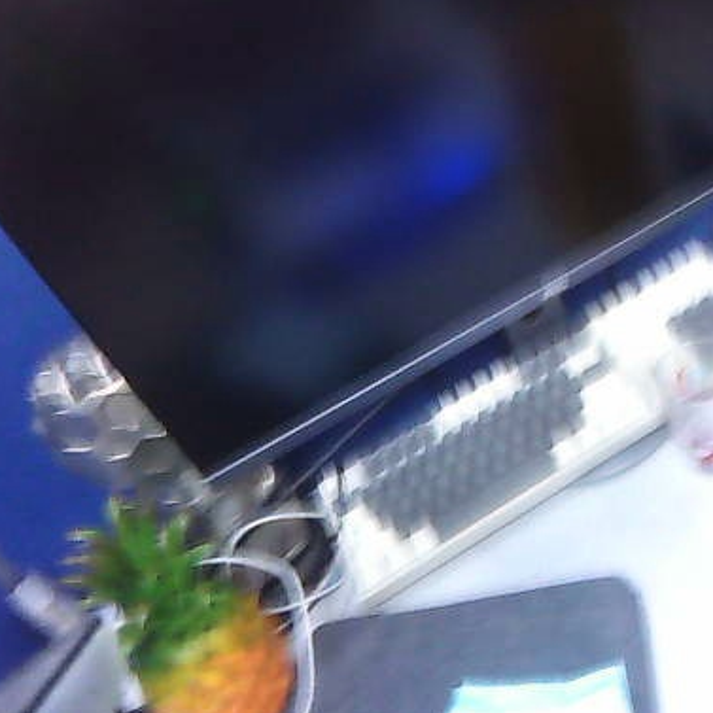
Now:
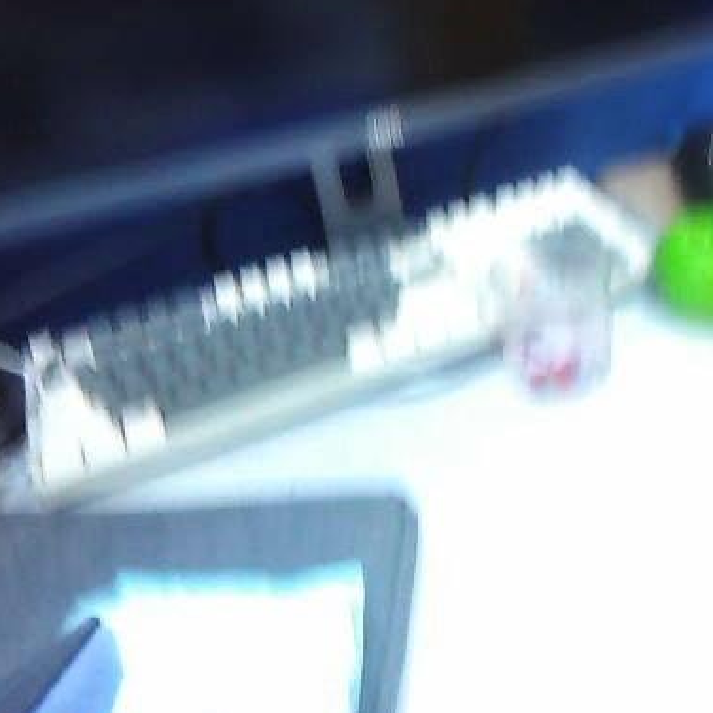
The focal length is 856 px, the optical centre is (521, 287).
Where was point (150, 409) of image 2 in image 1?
[424, 518]
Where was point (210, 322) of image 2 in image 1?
[444, 436]
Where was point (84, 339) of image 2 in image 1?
[358, 464]
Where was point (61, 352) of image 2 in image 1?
[346, 477]
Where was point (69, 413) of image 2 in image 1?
[366, 528]
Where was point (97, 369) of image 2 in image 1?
[376, 489]
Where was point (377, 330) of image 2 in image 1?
[570, 425]
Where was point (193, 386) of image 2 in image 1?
[445, 495]
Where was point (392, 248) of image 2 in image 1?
[564, 345]
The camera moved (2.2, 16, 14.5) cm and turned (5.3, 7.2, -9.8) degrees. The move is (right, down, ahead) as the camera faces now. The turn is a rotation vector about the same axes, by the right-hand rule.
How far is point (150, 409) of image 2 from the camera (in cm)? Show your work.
Same point in image 1: (424, 518)
Lens distortion: small
Corrected for the turn = (424, 518) rotated by (-5.3, -7.2, 9.8) degrees = (261, 582)
Parallax in y = 582 - 409 = 173 px
Pixels from centre = 582 - 287 = 295 px
Depth = (focal length * move down - pixels from centre * move ahead) / parallax = (856 * 16 - 295 * 14.5) / 173 = (13696 - 4277.5) / 173 = 9418.5 / 173 = 54.4 cm
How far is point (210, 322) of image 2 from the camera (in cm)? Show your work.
Same point in image 1: (444, 436)
Lens distortion: small
Corrected for the turn = (444, 436) rotated by (-5.3, -7.2, 9.8) degrees = (299, 498)
Parallax in y = 498 - 322 = 176 px
Pixels from centre = 498 - 287 = 211 px
Depth = (focal length * move down - pixels from centre * move ahead) / parallax = (856 * 16 - 211 * 14.5) / 176 = (13696 - 3059.5) / 176 = 10636.5 / 176 = 60.4 cm
